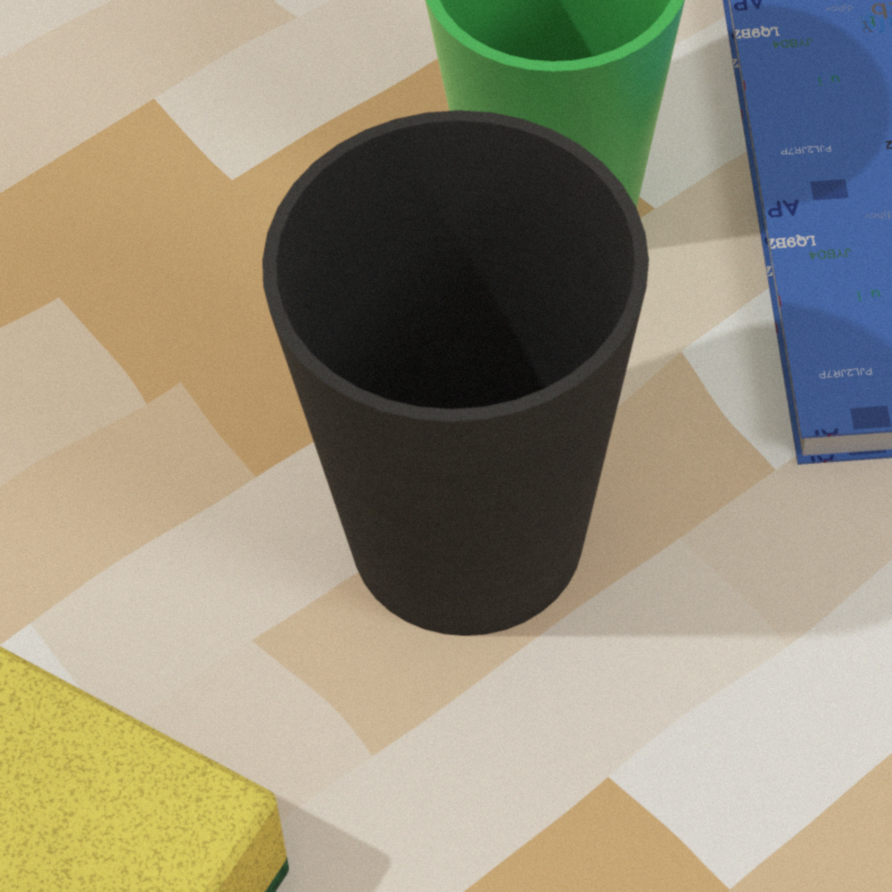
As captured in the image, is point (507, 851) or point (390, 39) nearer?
point (507, 851)

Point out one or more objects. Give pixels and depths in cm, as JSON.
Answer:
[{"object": "cup", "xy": [454, 318], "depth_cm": 65.0}]

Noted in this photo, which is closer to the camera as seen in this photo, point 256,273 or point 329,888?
point 329,888

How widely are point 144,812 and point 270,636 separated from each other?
0.078 metres

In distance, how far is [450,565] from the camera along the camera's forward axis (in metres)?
0.621

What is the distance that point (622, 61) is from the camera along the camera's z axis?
0.643 meters

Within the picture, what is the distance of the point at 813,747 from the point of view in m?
0.639

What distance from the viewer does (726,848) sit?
2.054 ft

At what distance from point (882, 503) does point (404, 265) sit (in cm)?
13.8

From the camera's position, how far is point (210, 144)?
2.439ft

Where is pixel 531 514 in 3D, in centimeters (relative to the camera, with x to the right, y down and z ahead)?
(1.9, 1.5, 60.5)

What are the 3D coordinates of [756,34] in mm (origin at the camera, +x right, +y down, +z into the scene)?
(85, -112, 742)

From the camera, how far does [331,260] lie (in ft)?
2.011

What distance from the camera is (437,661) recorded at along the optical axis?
0.655 meters

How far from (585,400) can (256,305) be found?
6.48 inches

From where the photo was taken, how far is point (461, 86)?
66.4 cm

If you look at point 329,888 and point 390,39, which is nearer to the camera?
point 329,888

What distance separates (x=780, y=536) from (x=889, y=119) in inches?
4.99
